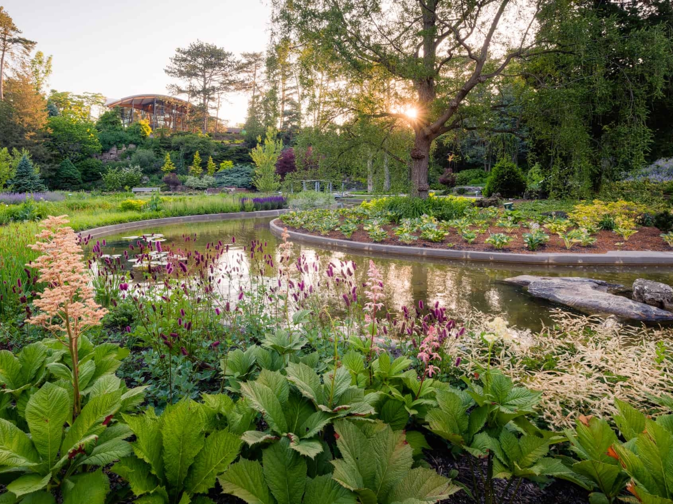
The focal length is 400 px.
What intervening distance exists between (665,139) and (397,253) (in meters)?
18.8

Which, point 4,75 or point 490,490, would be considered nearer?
point 490,490

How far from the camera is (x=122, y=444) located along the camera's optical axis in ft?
3.48

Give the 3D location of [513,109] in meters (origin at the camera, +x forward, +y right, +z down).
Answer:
(13.23, 5.28, -4.39)

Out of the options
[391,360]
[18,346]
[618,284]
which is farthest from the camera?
[618,284]

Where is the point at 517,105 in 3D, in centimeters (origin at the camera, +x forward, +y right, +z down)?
(1308, 535, -443)

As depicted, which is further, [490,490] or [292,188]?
[292,188]

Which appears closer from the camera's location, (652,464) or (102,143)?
(652,464)

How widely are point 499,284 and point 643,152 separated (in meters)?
8.73

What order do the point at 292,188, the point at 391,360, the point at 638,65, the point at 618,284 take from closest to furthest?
the point at 391,360 → the point at 618,284 → the point at 638,65 → the point at 292,188

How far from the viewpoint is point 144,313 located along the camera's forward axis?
124 inches

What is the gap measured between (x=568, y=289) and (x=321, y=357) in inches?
183

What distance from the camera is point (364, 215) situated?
1439 cm

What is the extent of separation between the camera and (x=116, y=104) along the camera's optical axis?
4825 centimetres

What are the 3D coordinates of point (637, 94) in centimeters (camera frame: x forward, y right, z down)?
(1188, 779, -417)

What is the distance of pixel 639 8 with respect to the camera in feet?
62.3

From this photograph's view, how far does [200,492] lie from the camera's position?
101 cm

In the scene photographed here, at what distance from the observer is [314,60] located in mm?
12263

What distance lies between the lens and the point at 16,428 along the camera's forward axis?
100 cm

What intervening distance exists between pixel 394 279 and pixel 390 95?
828cm

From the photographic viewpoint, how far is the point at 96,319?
135 cm

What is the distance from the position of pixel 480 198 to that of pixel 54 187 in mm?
30250

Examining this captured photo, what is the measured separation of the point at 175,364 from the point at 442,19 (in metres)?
12.9
